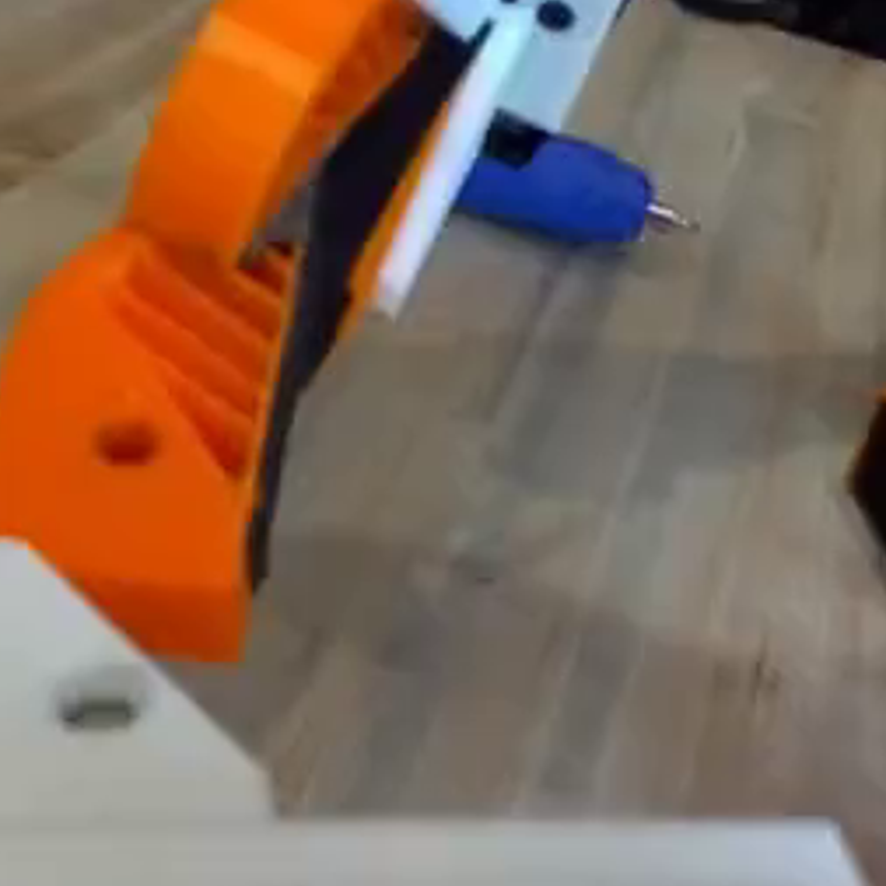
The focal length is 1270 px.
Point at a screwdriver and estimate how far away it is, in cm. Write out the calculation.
Location: (572, 194)
Opposite edges: (566, 243), (596, 146)
Size in the image = √((596 - 566)² + (243 - 146)²) = 102 px
True size ≈ 4.5 cm
Depth = focal length × true size / size in the image = 1270 × 4.5 / 102 = 56.0 cm
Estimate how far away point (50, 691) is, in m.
0.110
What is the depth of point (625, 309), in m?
0.556
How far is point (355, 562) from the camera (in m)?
0.401
